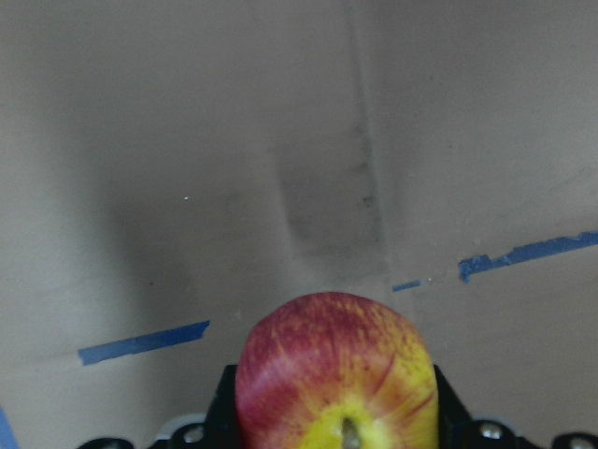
At what distance from the camera does the spot at (x=13, y=301) appear?

~231 mm

Looking at this photo, what's the depth of the spot at (x=489, y=286)?

~263 mm

By how much does the camera's distance to the spot at (x=78, y=157) exceed its distance to the spot at (x=340, y=297)?

~78 mm

